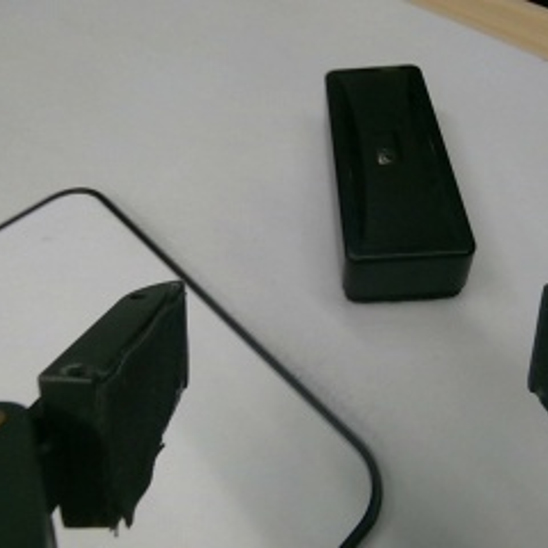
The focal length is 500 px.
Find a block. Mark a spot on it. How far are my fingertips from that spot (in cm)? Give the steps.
Where the fingertips would meet: at (349, 302), depth ≈ 11.2 cm
Block: at (398, 181), depth ≈ 20.4 cm
Ahead = object depth - fingertip depth = 20.4 - 11.2 = 9.2 cm
Right of the fingertips ≈ 2.8 cm
Down from the fingertips ≈ -4.4 cm
Total distance = sqrt(ahead^2 + right^2 + down^2) = sqrt(9.2^2 + 2.8^2 + (-4.4)^2) = 10.6 cm
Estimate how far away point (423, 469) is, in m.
0.164
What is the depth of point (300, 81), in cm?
29.6
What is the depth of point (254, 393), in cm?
17.8
